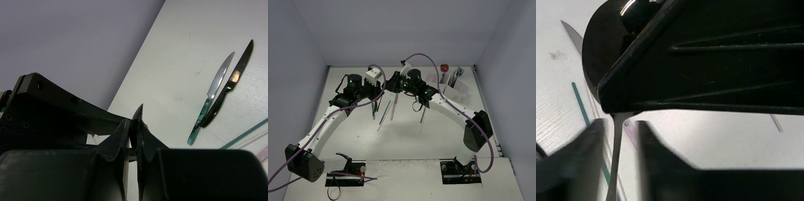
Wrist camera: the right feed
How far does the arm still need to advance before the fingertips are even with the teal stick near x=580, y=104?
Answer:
Looks like 15.3 centimetres.
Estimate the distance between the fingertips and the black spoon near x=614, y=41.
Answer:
I estimate 4.7 centimetres.
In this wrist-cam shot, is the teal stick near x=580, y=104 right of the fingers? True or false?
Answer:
False.
